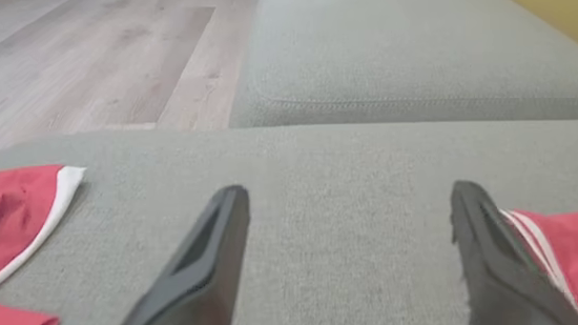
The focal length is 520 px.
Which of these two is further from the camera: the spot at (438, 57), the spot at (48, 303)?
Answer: The spot at (438, 57).
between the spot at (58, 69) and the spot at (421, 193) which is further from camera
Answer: The spot at (58, 69).
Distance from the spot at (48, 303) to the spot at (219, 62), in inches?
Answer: 60.4 inches.
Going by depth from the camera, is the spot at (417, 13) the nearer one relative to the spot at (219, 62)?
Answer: Yep.
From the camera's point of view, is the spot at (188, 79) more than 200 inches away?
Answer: Nope.
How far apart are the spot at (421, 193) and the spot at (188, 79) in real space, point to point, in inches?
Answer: 54.2 inches.
